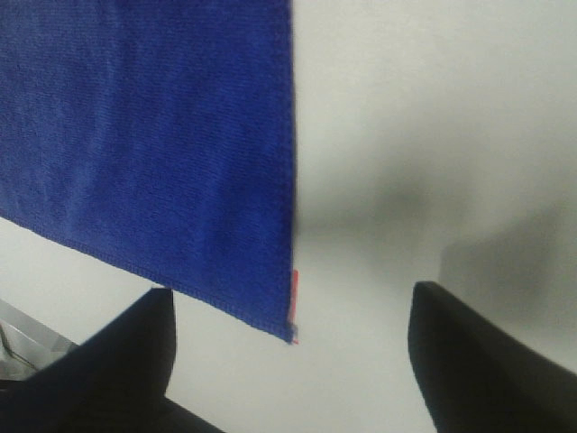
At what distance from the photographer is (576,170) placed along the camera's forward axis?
0.100 m

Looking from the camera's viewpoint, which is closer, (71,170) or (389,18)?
(389,18)

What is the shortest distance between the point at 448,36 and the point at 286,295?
0.097 metres

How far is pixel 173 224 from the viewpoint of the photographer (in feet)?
0.554

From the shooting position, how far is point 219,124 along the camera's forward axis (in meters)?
0.139

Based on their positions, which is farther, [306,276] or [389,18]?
[306,276]

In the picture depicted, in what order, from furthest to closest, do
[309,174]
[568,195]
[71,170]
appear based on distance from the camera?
[71,170] > [309,174] > [568,195]

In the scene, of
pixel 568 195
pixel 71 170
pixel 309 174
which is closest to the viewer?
pixel 568 195

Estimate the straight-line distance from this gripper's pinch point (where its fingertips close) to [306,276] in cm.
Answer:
3.1

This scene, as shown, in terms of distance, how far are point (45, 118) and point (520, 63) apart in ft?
0.549

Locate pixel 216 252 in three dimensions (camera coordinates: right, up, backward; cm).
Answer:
(-2.6, -1.9, -16.4)

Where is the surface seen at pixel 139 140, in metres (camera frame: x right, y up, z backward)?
(-0.052, 0.021, -0.159)

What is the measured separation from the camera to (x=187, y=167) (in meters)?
0.153

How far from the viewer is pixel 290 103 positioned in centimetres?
12.6

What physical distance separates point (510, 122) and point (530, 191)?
1.7 cm

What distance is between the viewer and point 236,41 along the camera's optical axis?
125 millimetres

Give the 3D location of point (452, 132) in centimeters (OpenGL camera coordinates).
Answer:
(3.9, 1.7, -10.9)

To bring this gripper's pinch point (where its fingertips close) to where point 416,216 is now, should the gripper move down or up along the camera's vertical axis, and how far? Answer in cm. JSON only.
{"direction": "up", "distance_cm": 2.7}

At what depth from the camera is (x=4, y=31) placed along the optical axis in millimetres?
170

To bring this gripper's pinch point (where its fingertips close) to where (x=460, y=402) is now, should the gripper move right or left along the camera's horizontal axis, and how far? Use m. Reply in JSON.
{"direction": "right", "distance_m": 0.035}

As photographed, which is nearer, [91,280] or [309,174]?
[309,174]

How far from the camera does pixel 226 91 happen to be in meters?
0.133

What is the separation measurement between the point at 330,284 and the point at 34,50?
0.446 feet

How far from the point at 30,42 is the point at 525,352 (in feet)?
0.597

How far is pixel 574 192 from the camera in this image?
0.102m

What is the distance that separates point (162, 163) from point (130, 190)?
0.024m

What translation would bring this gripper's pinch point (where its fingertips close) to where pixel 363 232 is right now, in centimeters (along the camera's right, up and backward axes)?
(2.2, 2.2, -1.2)
